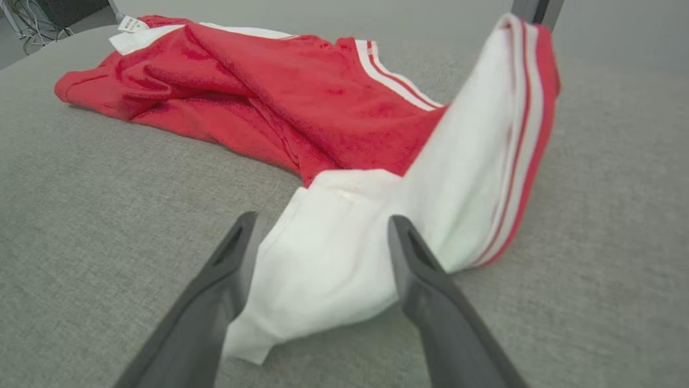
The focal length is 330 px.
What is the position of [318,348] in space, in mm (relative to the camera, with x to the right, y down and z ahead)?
(-9, 55, 113)

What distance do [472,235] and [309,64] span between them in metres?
0.16

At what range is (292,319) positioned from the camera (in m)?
0.10

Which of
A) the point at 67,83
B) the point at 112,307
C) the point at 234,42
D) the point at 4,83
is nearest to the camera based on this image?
the point at 112,307

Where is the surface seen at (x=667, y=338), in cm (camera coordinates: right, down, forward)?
(10.9, 4.9, 10.8)

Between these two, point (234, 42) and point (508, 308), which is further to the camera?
point (234, 42)

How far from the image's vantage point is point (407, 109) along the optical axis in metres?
0.19

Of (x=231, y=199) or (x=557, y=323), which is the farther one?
(x=231, y=199)

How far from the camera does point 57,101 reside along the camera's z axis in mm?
265

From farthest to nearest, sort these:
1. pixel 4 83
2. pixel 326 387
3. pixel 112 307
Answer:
pixel 4 83
pixel 112 307
pixel 326 387

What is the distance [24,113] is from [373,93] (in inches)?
11.94

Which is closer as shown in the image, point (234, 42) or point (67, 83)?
point (234, 42)

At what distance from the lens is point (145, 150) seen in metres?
0.20

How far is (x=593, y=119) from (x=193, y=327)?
228 mm

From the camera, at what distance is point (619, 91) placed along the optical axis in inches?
8.53

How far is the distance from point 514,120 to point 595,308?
0.07 metres

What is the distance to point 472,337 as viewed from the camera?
66mm

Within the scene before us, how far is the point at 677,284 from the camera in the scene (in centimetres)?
12.0

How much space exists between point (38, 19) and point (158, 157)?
1931mm

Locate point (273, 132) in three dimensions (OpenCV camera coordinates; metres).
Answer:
(-0.040, -0.035, 0.182)

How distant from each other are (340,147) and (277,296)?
0.08m

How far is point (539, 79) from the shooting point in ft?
0.37

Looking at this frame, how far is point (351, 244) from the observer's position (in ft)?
0.38
